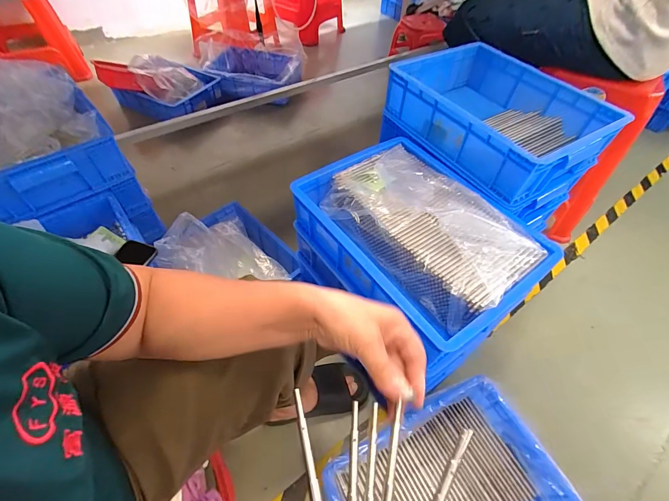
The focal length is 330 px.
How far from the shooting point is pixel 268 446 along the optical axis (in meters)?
0.71

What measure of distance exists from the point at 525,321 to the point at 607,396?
9.68 inches

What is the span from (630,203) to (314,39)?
5.943 feet

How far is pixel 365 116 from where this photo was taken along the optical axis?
1745mm

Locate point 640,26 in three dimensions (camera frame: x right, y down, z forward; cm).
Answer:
(68.1, -50.0, 72.4)

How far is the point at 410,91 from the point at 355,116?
1.07 meters

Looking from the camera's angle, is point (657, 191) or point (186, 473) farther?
point (657, 191)

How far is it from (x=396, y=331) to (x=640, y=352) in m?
0.98

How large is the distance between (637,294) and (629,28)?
0.72 metres

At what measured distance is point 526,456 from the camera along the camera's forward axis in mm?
644

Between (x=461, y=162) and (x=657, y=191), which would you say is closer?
(x=461, y=162)

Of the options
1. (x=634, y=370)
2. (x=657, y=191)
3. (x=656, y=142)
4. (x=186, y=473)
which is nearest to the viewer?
(x=186, y=473)

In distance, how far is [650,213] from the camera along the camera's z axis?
114.7cm

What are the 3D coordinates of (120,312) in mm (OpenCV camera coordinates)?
(-191, 55, 289)

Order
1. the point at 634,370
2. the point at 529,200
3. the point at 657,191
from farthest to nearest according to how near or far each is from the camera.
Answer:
the point at 657,191 > the point at 634,370 > the point at 529,200

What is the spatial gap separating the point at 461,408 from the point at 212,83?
1.53 metres

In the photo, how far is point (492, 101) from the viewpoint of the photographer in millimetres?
867

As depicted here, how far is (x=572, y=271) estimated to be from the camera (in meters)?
1.04

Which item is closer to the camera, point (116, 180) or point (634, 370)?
point (116, 180)

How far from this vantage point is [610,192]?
47.85 inches

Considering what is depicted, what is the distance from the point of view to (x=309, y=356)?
0.43 m

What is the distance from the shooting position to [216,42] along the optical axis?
1.56 meters

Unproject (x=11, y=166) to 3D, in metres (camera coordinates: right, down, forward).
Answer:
(-0.620, -0.161, 0.624)
